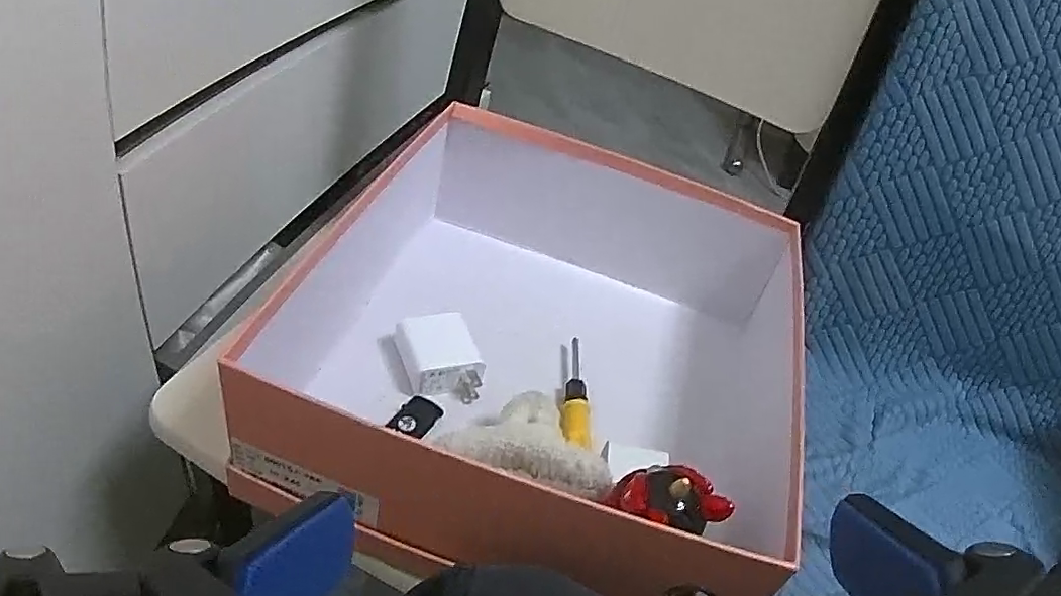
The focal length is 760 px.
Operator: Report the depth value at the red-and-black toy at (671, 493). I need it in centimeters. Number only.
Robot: 41.4
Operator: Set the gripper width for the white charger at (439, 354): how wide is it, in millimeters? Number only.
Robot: 54
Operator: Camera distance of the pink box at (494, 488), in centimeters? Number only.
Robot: 35.5
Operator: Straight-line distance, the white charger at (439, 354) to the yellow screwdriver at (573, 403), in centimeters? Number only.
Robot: 10.0
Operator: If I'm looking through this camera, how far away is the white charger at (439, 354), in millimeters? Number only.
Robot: 525
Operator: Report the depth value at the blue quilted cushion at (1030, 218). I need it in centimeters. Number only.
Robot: 54.9
